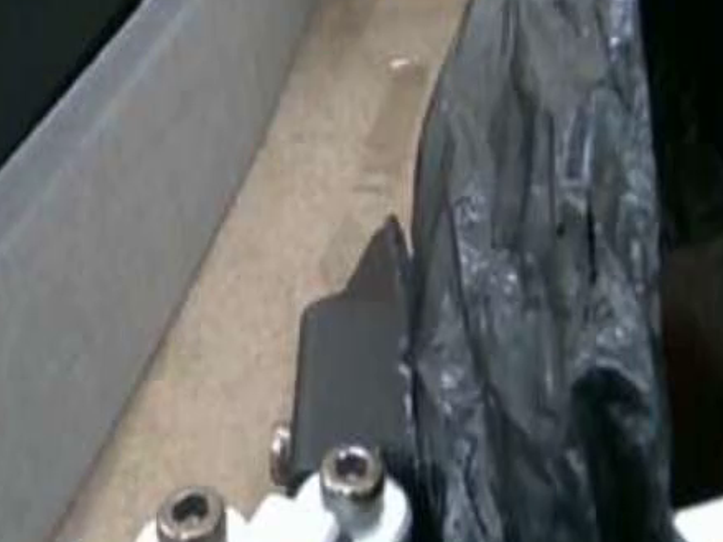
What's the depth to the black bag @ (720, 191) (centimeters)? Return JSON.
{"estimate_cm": 19}
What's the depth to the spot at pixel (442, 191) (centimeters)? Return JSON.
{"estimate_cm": 12}
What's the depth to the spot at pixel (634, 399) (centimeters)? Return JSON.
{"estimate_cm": 9}
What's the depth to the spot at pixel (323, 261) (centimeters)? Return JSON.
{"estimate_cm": 76}
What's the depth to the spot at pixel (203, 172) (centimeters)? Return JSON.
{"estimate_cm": 78}
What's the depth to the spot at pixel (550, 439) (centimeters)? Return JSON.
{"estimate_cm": 9}
